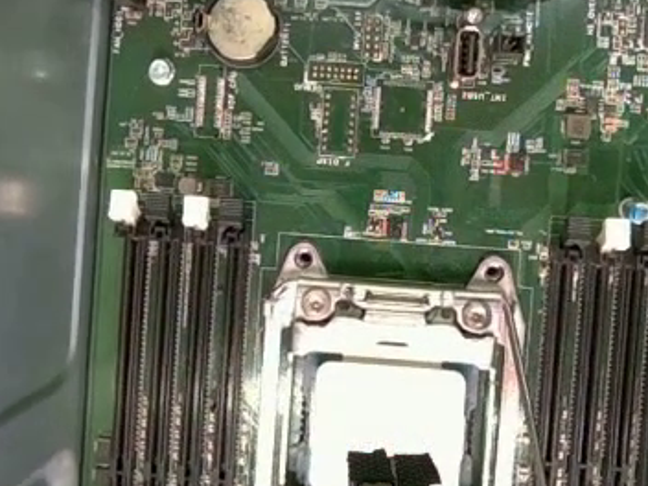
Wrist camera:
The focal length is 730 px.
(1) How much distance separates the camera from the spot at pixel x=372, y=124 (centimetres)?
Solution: The camera is 21.2 centimetres from the spot at pixel x=372, y=124.
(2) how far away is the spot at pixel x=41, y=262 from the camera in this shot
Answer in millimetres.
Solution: The spot at pixel x=41, y=262 sits about 192 millimetres away.
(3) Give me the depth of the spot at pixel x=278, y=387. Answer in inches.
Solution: 8.6 inches from the camera.
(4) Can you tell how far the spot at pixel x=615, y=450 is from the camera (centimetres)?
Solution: About 21.0 centimetres.
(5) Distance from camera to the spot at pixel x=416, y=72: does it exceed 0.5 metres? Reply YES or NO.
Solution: NO
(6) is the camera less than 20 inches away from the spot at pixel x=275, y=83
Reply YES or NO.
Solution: YES
